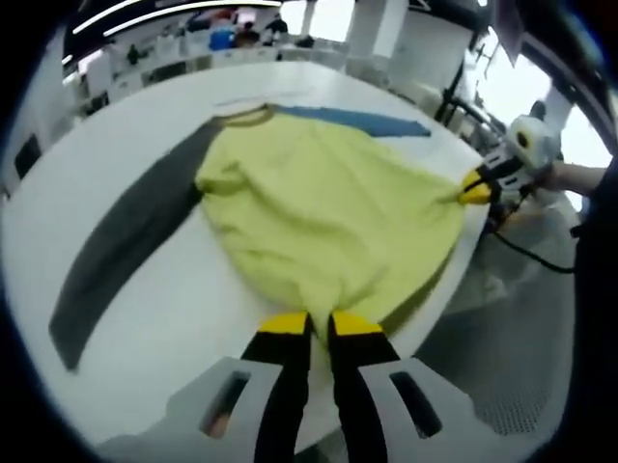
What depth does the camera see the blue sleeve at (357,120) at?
It's about 43cm away.
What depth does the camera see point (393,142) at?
It's about 41cm away.
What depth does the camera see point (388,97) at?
It's about 69cm away.
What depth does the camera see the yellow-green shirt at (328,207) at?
It's about 22cm away.
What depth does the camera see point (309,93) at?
It's about 52cm away.
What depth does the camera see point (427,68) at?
It's about 302cm away.
